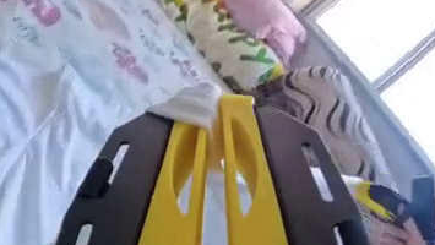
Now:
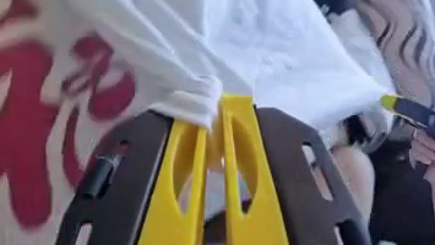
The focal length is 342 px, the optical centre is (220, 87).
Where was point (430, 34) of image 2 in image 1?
[378, 167]
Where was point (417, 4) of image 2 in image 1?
[360, 139]
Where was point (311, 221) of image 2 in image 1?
on the gripper
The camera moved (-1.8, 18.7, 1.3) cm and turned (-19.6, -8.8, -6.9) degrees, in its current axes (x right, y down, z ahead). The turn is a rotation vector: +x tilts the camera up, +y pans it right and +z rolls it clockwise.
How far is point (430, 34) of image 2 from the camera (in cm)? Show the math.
In image 1: (378, 167)
Lens distortion: too large to triangulate
Depth by eye ≈ 120.0 cm
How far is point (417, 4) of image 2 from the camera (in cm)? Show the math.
In image 1: (360, 139)
Lens distortion: too large to triangulate
Depth by eye ≈ 123.5 cm
